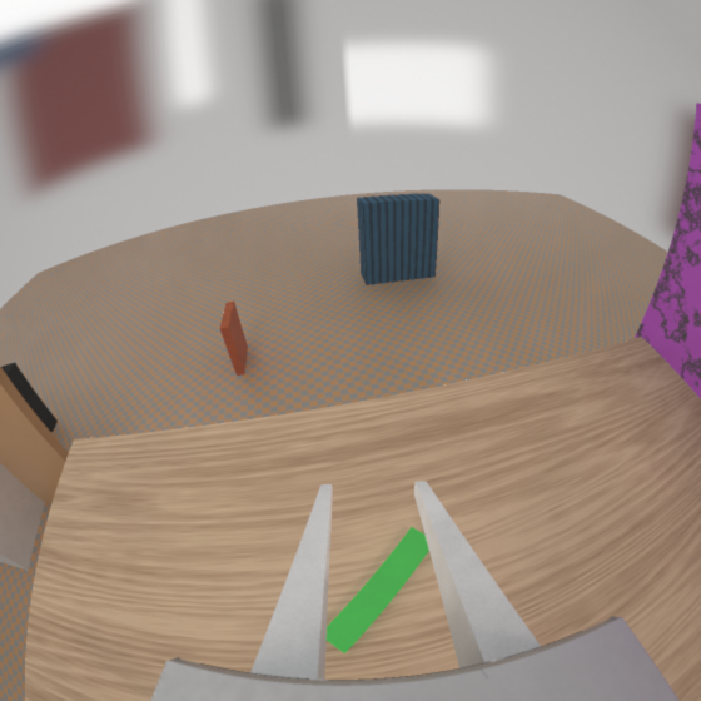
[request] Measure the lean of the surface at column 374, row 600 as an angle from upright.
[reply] 90 degrees
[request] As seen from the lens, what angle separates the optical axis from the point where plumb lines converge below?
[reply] 51 degrees
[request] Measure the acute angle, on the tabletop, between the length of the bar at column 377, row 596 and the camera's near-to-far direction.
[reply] 42 degrees
